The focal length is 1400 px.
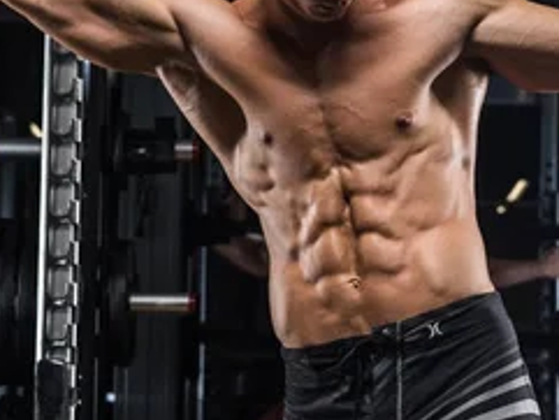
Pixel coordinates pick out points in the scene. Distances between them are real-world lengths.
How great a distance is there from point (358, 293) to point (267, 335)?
63.6 inches

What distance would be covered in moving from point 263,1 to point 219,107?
0.54 ft

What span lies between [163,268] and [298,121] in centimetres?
163

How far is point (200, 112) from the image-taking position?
1990 millimetres

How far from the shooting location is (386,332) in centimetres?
183

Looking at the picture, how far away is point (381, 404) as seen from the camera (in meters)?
1.82

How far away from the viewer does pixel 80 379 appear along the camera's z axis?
2838 mm

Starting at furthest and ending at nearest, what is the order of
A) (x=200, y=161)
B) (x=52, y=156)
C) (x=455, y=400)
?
(x=200, y=161) → (x=52, y=156) → (x=455, y=400)

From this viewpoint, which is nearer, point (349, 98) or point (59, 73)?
point (349, 98)

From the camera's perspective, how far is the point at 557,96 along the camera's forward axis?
3.49 metres

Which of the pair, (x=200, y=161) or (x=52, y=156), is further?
(x=200, y=161)

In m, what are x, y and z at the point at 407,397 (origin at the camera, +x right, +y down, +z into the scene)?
(0.17, 0.24, 1.81)

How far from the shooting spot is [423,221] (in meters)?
1.87

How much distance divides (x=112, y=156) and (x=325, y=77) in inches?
46.2

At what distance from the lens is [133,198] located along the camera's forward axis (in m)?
3.66

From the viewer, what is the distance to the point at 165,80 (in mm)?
1996

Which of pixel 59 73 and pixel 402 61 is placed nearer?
pixel 402 61

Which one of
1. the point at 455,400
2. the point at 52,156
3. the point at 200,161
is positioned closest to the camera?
the point at 455,400

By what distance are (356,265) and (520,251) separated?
7.09 ft

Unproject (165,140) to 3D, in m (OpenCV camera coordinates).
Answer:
(-0.25, -0.15, 3.08)

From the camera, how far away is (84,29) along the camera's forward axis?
1869mm

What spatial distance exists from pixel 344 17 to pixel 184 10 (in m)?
0.22

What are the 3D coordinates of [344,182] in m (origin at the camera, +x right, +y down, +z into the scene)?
(0.09, -0.04, 1.88)
